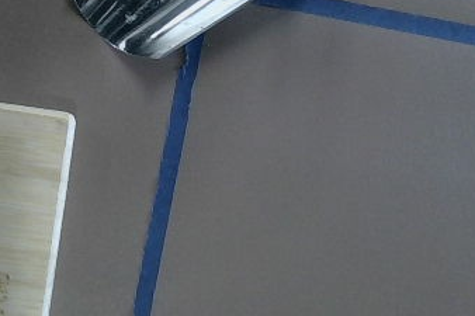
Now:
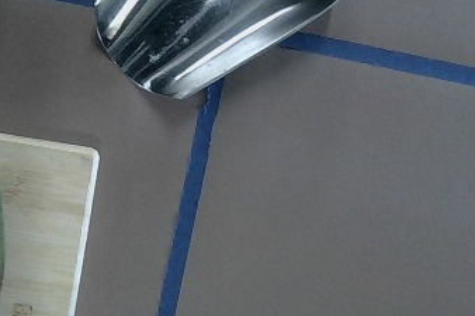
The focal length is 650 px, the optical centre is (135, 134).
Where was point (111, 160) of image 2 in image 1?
[88, 125]
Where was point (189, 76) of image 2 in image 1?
[165, 35]
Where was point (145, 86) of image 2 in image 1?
[120, 47]
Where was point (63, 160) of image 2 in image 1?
[38, 125]
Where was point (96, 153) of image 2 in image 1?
[71, 117]
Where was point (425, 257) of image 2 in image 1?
[411, 220]
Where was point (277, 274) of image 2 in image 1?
[260, 239]
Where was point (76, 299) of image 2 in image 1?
[54, 268]
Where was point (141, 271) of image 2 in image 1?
[120, 238]
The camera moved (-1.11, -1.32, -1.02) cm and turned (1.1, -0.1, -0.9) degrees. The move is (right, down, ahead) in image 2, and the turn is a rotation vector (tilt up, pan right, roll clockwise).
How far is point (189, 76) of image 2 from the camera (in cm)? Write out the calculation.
Same point in image 1: (165, 35)
Lens distortion: small
With the camera's turn undone = (165, 35) rotated by (-1.1, 0.1, 0.9) degrees = (168, 48)
Shift in y = 48 - 76 = -28 px
Pixels from centre = 48 - 134 = -86 px
Depth = (focal length * move down - pixels from centre * move ahead) / shift = (650 * (-1.32) - (-86) * (-1.02)) / (-28) = (-858 - 87.72) / (-28) = -945.72 / (-28) = 33.8 cm
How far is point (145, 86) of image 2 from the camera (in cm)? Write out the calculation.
Same point in image 1: (120, 47)
Lens distortion: small
With the camera's turn undone = (120, 47) rotated by (-1.1, 0.1, 0.9) degrees = (122, 59)
Shift in y = 59 - 86 = -27 px
Pixels from centre = 59 - 134 = -75 px
Depth = (focal length * move down - pixels from centre * move ahead) / shift = (650 * (-1.32) - (-75) * (-1.02)) / (-27) = (-858 - 76.5) / (-27) = -934.5 / (-27) = 34.6 cm
